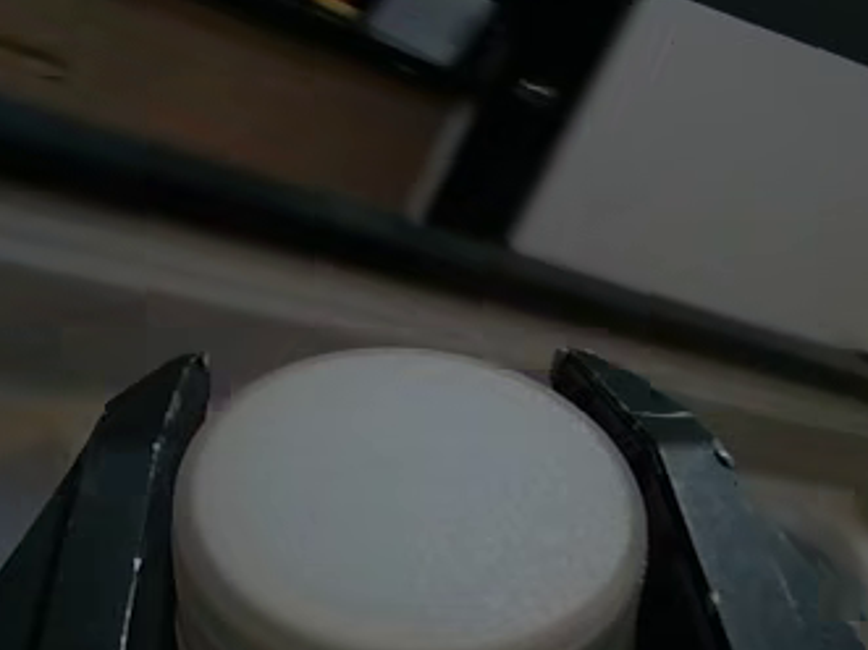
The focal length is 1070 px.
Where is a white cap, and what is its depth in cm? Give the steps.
Position in the image: (410, 533)
Endpoints: (177, 561), (632, 620)
Size in the image = √((632 - 177)² + (620 - 561)²) = 459 px
True size ≈ 3.2 cm
Distance from the camera = focal length · true size / size in the image = 1070 · 3.2 / 459 = 7.5 cm
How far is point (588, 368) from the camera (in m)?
0.10
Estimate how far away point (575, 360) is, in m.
0.10
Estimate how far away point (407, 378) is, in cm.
9.5
